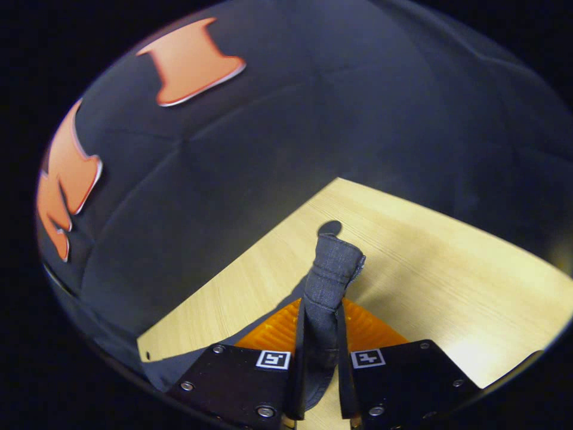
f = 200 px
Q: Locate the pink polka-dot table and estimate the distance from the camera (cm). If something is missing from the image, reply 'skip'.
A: skip
Q: So which is further, the wooden table at (440, 280) or the point at (311, 214)? Reply in plain English. If something is missing from the image, reply 'skip'.
A: Comparing how far the wooden table at (440, 280) and the point at (311, 214) are from the camera, the farther is the point at (311, 214).
Q: Quick one: depth of the point at (216, 294)? A rough figure will do. Reply in plain English.
A: The point at (216, 294) appears at a camera distance of 41 centimeters.
